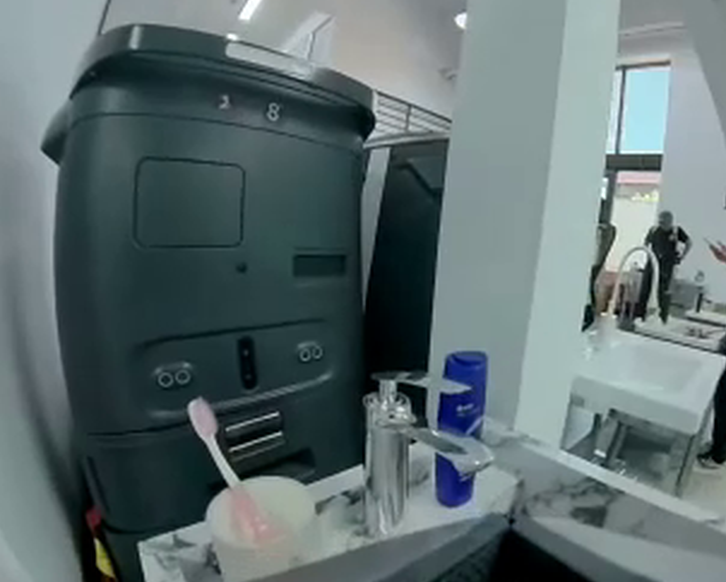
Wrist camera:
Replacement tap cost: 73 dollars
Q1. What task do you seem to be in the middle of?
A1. It may be a task of tidying or handling toiletries around a sink, though no action is clearly under way.

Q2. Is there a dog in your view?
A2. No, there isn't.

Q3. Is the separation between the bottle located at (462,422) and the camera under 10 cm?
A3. no

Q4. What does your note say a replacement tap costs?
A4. 73 dollars

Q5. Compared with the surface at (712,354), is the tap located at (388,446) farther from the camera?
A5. no

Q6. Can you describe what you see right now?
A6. I see a marble-look counter with a chrome tap, a blue bottle and a pale cup holding a pink toothbrush, with a large dark machine-like unit behind it and another sink and a person in the background.

